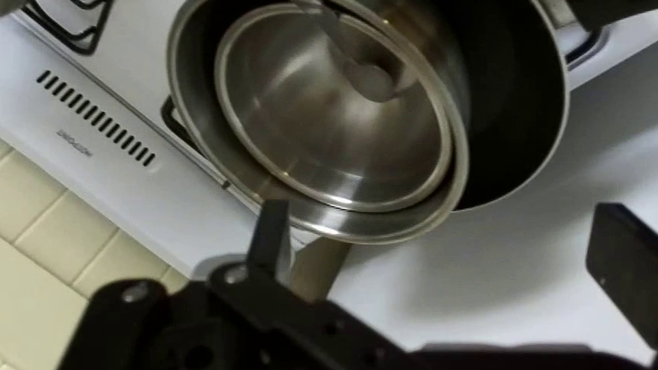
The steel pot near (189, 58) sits 39cm from the camera.
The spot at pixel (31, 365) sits 63cm from the camera.
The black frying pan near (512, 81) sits 40cm from the camera.
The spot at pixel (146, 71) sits 63cm from the camera.
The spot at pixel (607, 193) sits 47cm from the camera.
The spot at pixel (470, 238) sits 58cm from the camera.
